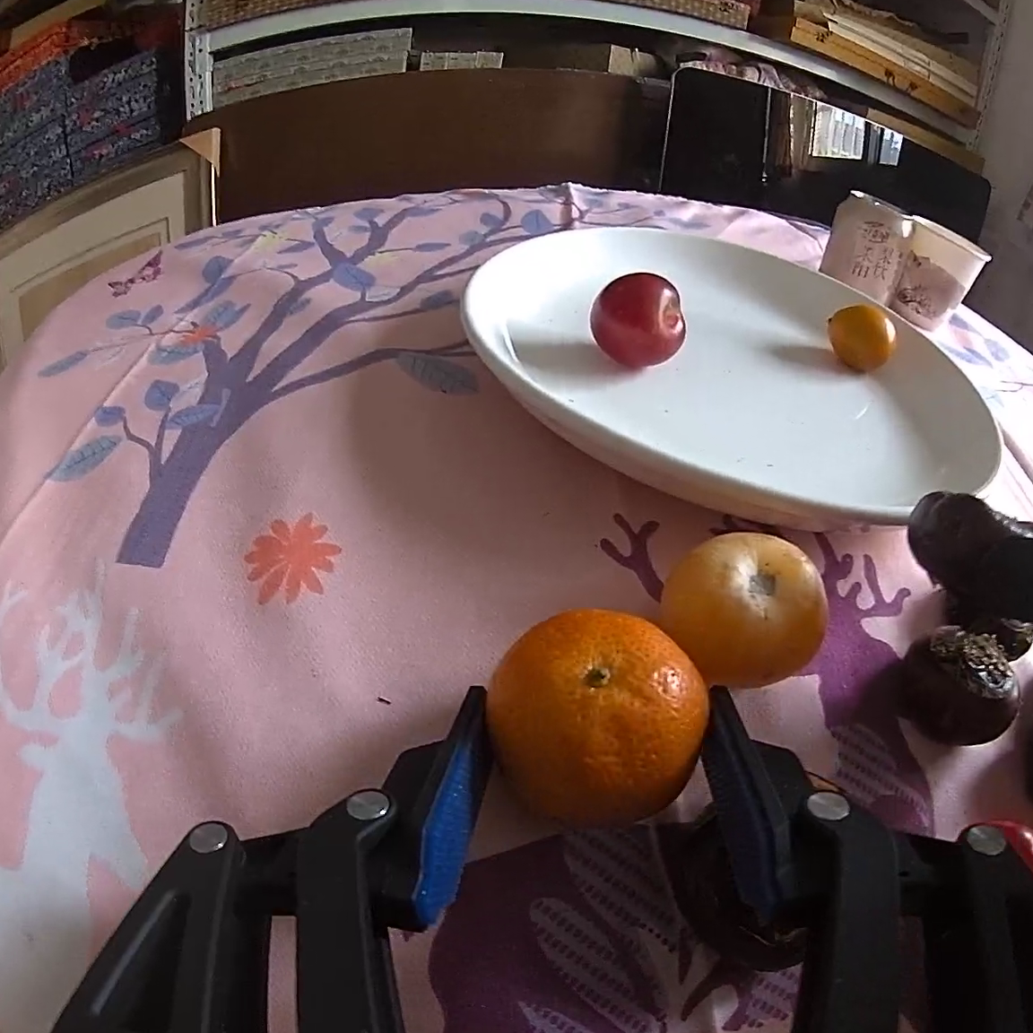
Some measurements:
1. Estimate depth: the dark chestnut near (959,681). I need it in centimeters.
Roughly 12.9 cm.
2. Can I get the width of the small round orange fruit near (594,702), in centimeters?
Roughly 4.3 cm.
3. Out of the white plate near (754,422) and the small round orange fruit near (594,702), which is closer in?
The small round orange fruit.
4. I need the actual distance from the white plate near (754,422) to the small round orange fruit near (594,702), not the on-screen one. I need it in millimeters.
Roughly 159 mm.
